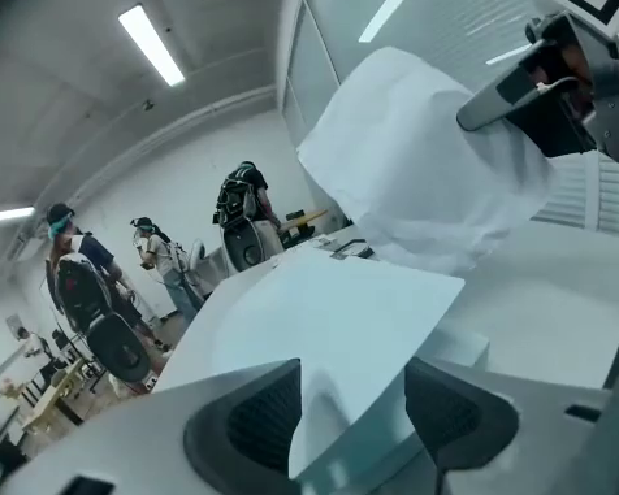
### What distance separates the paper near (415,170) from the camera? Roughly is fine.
0.2 meters

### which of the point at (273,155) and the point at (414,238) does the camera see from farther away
The point at (273,155)

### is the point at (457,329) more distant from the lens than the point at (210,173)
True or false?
False

